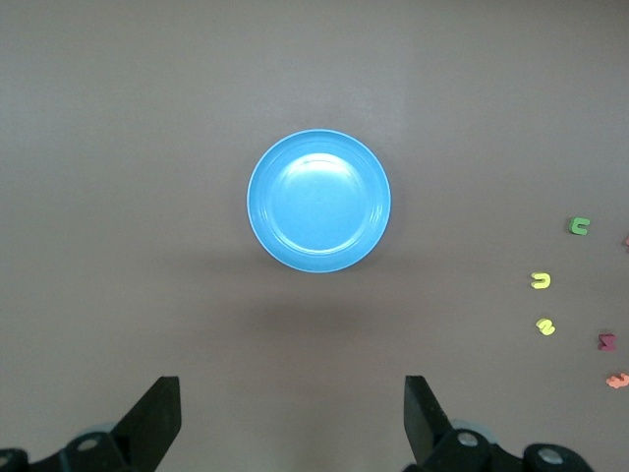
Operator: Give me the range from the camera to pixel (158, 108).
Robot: It's 0.521 m away.
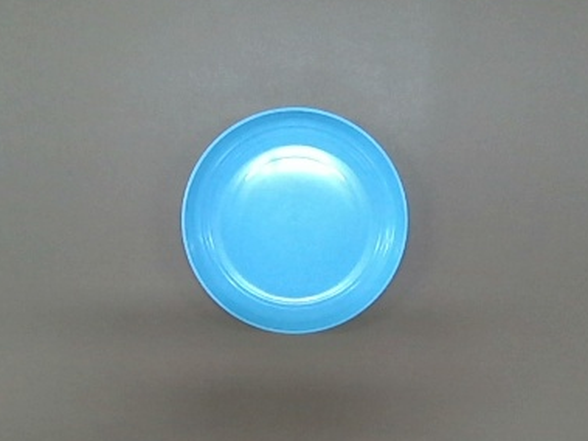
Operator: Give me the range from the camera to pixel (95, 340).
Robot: It's 0.553 m away.
